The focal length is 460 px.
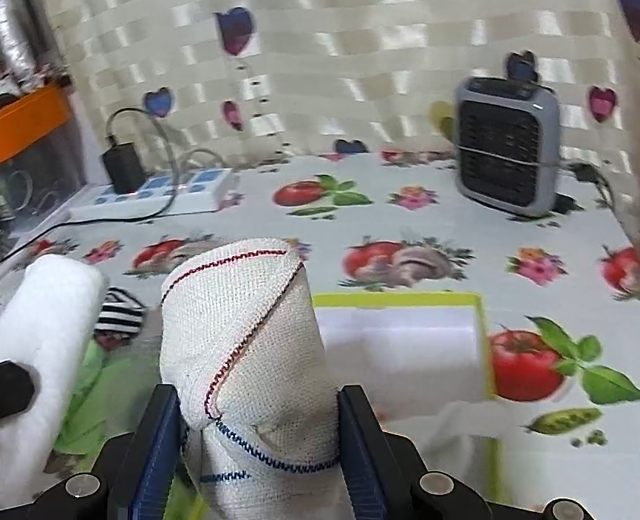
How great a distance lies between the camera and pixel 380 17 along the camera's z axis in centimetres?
49.7

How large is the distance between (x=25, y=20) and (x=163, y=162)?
1.282 ft

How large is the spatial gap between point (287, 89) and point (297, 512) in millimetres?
555

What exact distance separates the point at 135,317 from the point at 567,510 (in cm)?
38.2

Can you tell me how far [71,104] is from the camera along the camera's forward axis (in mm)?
686

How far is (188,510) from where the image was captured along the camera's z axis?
217 mm

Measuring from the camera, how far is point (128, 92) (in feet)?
2.02

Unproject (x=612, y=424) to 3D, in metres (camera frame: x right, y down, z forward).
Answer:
(0.195, 0.101, 0.237)

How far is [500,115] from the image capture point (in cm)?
40.1

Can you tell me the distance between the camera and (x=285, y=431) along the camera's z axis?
10.5cm

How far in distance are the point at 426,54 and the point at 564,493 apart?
0.49 meters

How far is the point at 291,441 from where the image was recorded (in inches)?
4.14

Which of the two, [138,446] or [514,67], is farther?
[514,67]

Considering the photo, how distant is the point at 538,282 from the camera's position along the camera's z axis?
0.36 meters

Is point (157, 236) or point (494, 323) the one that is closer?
point (494, 323)

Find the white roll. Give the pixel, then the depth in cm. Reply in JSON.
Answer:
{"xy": [43, 328], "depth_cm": 14.1}

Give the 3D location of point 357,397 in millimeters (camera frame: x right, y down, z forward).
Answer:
(10, 34, 111)

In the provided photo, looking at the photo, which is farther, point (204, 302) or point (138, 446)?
point (204, 302)
